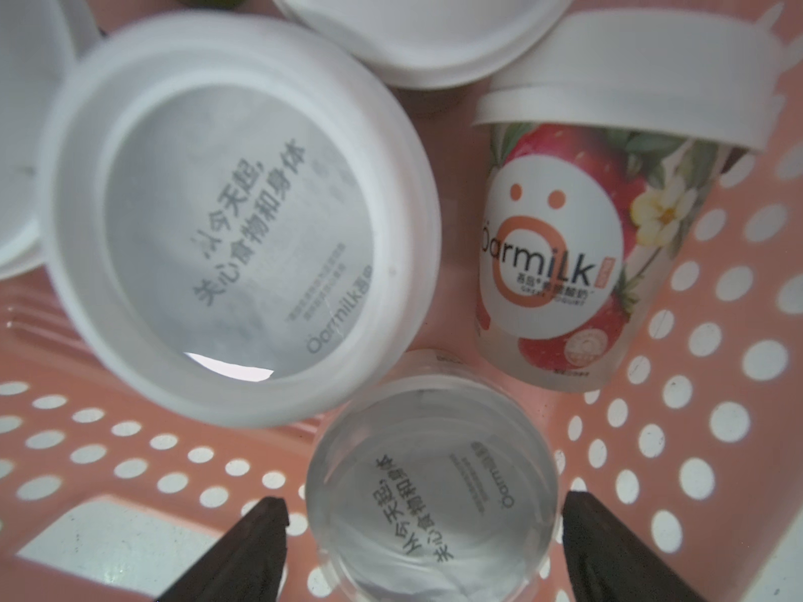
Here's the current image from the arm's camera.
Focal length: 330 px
[INFO] hand-frame displacement to the strawberry-labelled yogurt cup at (617, 136): Right: 1.9 in, up: 3.4 in, forward: 0.9 in
[INFO] L/R of the salmon-pink basket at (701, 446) w.r.t. gripper: Right
[INFO] wrist-cam vertical offset from the gripper axis to the salmon-pink basket: Up: 0.8 in
